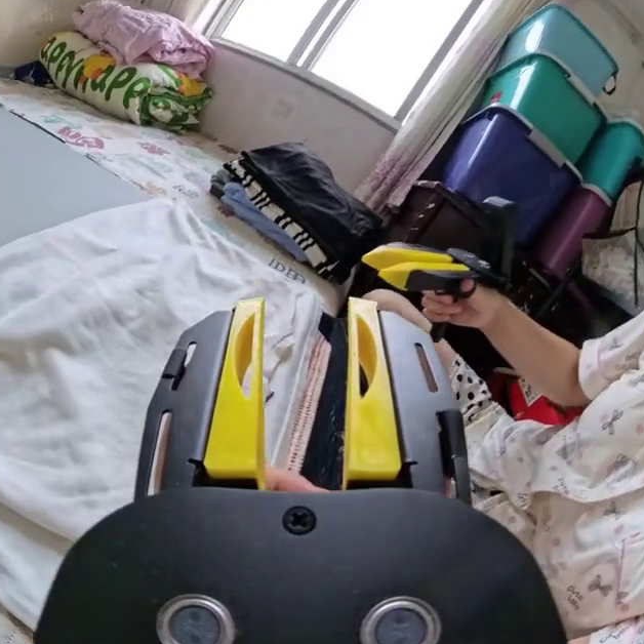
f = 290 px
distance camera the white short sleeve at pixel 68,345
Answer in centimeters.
Approx. 24.9 cm.
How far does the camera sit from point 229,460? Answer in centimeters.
Approx. 6.5 cm.
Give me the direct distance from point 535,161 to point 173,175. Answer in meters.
Approx. 1.534 m.
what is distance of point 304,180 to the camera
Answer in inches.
Approx. 37.2 in.
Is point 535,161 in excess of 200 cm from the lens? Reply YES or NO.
NO.
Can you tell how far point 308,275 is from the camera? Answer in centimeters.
Approx. 89.9 cm.
